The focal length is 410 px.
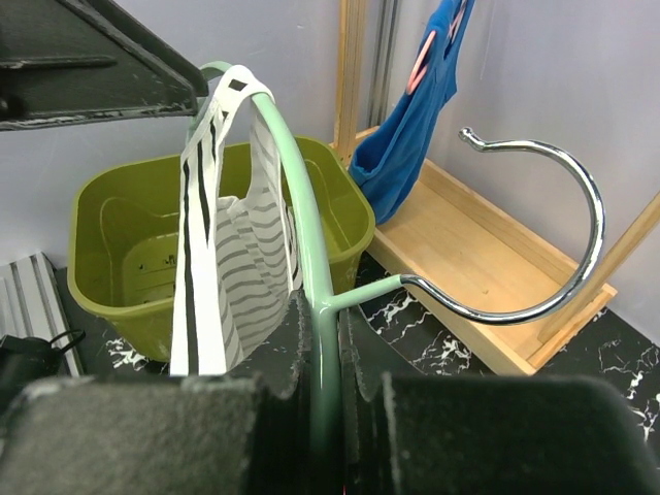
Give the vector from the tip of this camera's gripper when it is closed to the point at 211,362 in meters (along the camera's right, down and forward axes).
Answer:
(-0.057, 0.033, 0.043)

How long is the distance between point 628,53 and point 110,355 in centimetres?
80.3

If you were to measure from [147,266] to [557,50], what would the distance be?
0.699 metres

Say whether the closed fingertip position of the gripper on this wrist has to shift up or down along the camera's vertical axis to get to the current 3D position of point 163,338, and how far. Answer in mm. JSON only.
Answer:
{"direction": "down", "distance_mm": 89}

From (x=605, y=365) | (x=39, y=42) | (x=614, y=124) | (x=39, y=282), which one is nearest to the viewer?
(x=39, y=42)

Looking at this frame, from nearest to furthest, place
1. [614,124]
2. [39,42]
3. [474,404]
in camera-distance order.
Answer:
[474,404]
[39,42]
[614,124]

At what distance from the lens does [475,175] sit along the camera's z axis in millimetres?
789

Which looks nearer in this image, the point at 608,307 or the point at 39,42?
the point at 39,42

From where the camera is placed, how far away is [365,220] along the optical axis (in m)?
0.560

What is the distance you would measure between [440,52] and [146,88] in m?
0.340

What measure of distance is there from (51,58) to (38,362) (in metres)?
0.397

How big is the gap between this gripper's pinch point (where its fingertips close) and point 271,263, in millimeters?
124

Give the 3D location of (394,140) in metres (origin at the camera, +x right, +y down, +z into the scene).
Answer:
(0.075, -0.138, 0.502)

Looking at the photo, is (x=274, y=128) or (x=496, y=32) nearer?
(x=274, y=128)

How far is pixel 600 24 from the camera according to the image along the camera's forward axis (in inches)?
20.19

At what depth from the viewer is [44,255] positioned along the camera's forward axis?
699 mm

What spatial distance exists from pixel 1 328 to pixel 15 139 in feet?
0.915

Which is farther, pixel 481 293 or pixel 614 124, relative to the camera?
pixel 481 293

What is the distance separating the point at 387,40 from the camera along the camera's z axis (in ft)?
2.633

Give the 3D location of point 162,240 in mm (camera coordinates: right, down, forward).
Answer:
(-294, -19, 689)

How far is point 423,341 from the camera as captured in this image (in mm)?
614

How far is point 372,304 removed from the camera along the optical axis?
0.654 metres

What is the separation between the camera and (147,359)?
576 mm

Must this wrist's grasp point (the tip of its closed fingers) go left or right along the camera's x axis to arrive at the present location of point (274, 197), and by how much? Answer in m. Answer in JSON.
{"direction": "left", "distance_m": 0.034}

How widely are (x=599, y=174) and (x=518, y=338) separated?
10.72 inches

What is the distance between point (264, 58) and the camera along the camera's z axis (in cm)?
70.3

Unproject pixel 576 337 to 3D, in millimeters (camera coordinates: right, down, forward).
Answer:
(383, 135, 631)
